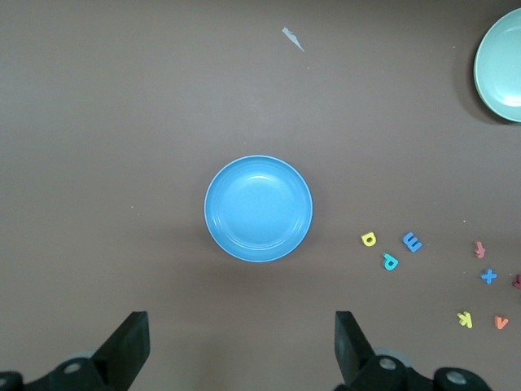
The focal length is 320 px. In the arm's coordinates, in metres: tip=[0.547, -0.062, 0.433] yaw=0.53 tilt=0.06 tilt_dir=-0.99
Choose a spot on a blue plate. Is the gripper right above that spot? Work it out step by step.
Blue plate: pixel (257, 203)
Going straight down, the gripper lands at: (256, 198)
Offset right in the picture ~ 0.000 m
Offset up in the picture ~ -0.009 m
Picture right, in the arm's axes = (cos(yaw), sin(yaw)) = (cos(0.53), sin(0.53)) = (0.863, 0.506)
Picture up, in the arm's axes = (-sin(yaw), cos(yaw)) = (-0.506, 0.863)
Move = offset right * picture right + offset up * picture up = 0.000 * (0.863, 0.506) + (-0.009) * (-0.506, 0.863) = (0.005, -0.008) m
New position = tip + move = (0.547, -0.062) + (0.005, -0.008) = (0.552, -0.070) m
Distance to move = sqrt(0.005**2 + (-0.008)**2) = 0.009 m
Lined up (within 0.02 m)? 0.009 < 0.02, so yes
